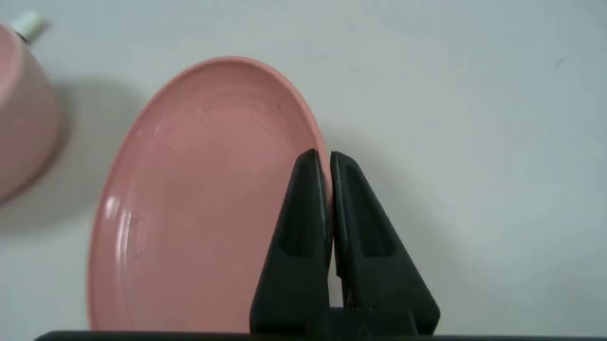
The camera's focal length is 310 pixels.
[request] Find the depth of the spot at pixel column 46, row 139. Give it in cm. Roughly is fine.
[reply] About 23 cm.
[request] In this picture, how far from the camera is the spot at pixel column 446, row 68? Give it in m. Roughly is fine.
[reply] Estimated at 0.29 m.
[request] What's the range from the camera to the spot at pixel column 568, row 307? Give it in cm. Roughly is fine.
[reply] 18 cm.
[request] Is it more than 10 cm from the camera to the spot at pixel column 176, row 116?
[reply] Yes
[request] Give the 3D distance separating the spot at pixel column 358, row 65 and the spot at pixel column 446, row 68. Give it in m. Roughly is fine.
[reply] Around 0.08 m, point to point.
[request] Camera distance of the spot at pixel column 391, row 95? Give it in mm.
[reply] 281 mm, roughly.
